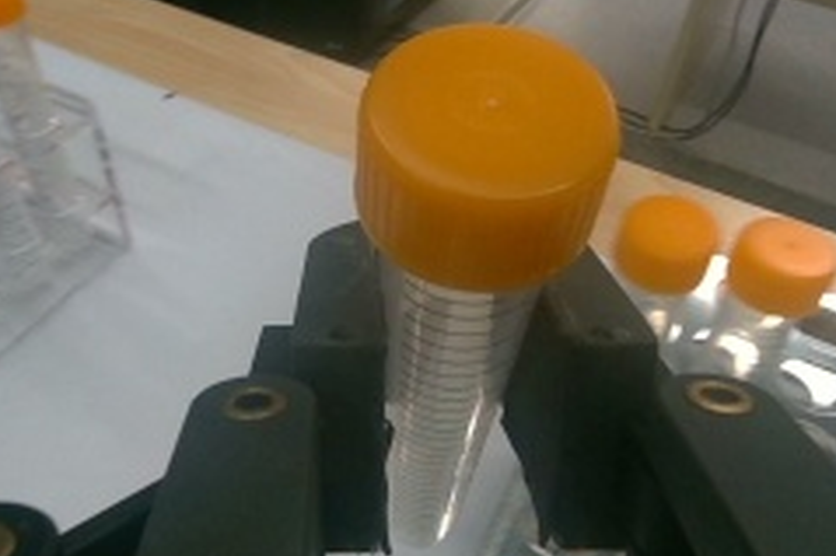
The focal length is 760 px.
**Question:** Which side edge of the frame is the orange screw cap near (669, 236) farthest from: left or right?
**Answer:** Left.

**Question:** Would the bright orange cap near (487, 124) lead if the orange screw cap near (669, 236) and the bright orange cap near (487, 124) got reeled in toward the camera together?
**Answer:** Yes.

**Question:** If the box drawn around the orange screw cap near (669, 236) is expanded until it covers the bright orange cap near (487, 124) too, which vertical edge of the box stays where it was, the right or left one?
**Answer:** Right.

**Question:** With view-space z negative in front of the camera, would the bright orange cap near (487, 124) or the orange screw cap near (669, 236) have a z of smaller magnitude? Answer the orange screw cap near (669, 236) or the bright orange cap near (487, 124).
**Answer:** The bright orange cap.

